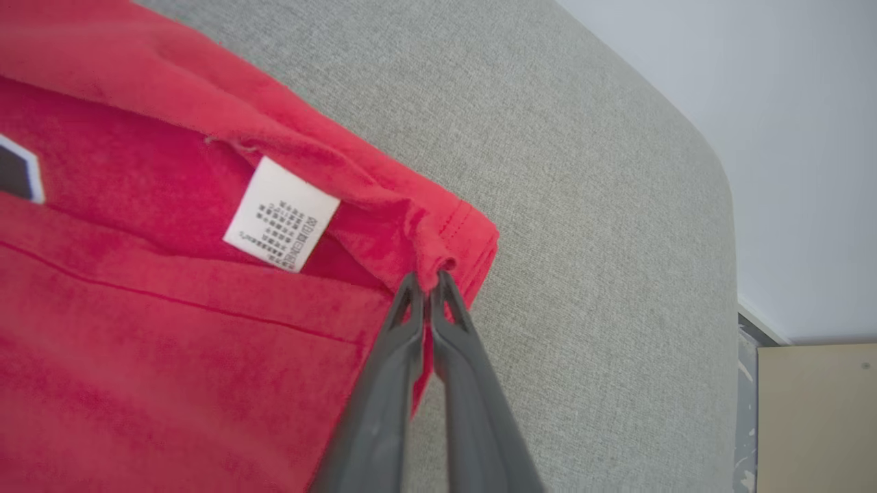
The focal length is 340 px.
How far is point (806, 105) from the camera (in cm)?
41.6
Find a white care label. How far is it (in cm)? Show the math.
Position in the image: (281, 216)
Edges: (243, 198), (319, 238)
Span in the image = √((319 - 243)² + (238 - 198)²) = 86 px
Real span ≈ 2.8 cm
Distance = focal length × real span / span in the image = 340 × 2.8 / 86 = 11.1 cm
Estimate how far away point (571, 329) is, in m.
0.176
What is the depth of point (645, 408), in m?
0.188
